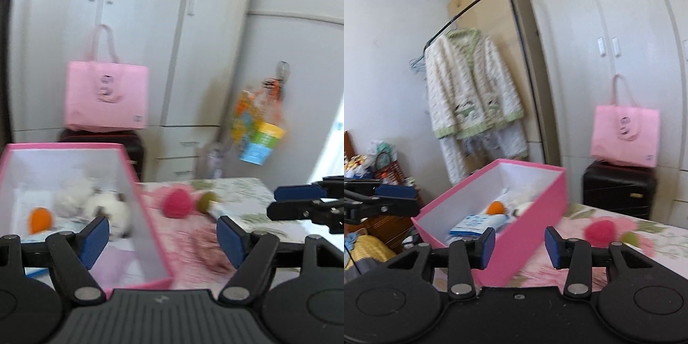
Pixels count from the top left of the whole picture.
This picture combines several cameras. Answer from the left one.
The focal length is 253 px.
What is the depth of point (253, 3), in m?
1.035
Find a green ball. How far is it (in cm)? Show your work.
Pixel: (207, 202)
Edge pixels: (198, 211), (213, 192)
Apparent span = √((213 - 198)² + (211 - 192)²) = 24 px
Real span ≈ 4.8 cm
Distance from the camera = focal length · real span / apparent span = 253 · 4.8 / 24 = 50.6 cm
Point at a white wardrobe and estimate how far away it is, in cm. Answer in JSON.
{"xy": [144, 37], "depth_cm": 96.0}
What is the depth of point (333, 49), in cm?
64.7
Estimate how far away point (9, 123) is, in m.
1.004
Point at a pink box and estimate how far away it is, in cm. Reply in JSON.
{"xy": [154, 234], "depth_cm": 28.4}
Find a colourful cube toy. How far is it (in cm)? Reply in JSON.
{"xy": [259, 135], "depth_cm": 90.1}
